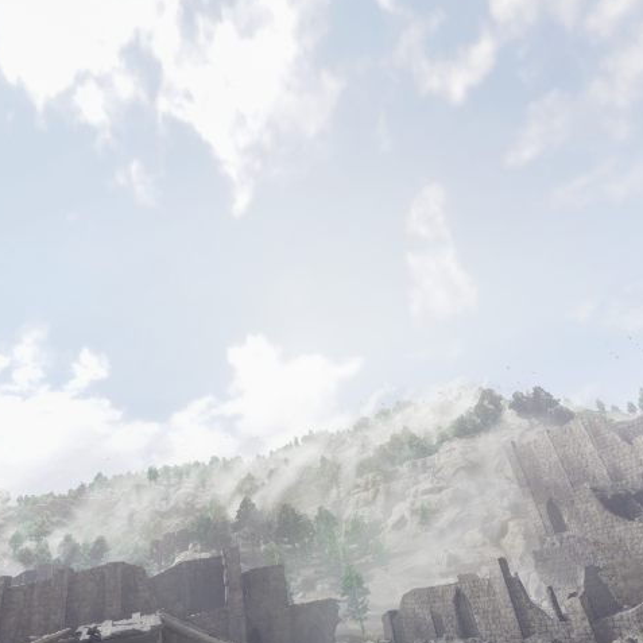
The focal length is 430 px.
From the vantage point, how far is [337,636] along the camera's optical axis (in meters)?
55.3

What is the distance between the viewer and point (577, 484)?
5142 cm

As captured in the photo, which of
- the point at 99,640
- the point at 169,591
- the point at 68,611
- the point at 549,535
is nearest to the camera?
the point at 99,640

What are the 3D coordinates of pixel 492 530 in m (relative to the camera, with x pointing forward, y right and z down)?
(75.04, 30.07, 37.36)

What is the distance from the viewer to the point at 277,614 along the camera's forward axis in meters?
46.6

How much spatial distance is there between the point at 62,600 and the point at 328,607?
29.0 m

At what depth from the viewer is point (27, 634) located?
105 ft

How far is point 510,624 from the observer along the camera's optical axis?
34.7 m

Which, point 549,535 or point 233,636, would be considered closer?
point 233,636

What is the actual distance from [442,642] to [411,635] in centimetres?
431

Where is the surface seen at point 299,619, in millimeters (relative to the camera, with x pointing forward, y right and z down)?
(47527, -2590, 34690)

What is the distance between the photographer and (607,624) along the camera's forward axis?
30.3m

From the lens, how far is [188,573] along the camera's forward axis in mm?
43421

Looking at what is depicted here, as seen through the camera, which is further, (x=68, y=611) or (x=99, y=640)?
(x=68, y=611)

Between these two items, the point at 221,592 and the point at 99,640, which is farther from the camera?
the point at 221,592

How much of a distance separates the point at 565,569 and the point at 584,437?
15.0 meters

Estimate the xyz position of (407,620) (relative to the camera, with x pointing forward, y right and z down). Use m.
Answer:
(41.99, 8.64, 30.50)

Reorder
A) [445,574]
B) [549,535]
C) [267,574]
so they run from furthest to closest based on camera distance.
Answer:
1. [445,574]
2. [549,535]
3. [267,574]

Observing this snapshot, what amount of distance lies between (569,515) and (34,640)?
5429cm

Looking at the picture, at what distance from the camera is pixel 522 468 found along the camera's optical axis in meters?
56.6

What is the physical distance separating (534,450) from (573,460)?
185 inches

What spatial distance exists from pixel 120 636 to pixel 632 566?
4207 centimetres

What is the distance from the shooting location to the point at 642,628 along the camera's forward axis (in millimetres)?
28878
